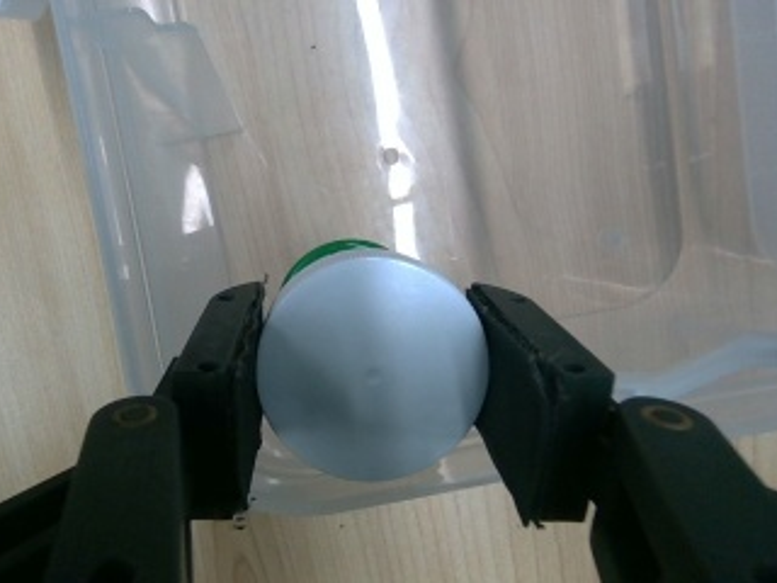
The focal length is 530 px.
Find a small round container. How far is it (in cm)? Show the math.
Pixel: (372, 365)
Edge pixels: (269, 316), (474, 418)
Apparent size = sqrt((474 - 269)^2 + (418 - 316)^2) = 229 px
Actual size ≈ 3.8 cm
Distance = focal length * actual size / apparent size = 530 * 3.8 / 229 = 8.8 cm
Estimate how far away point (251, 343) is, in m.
0.09
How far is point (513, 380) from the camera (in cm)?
8.0
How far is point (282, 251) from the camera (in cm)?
19.9
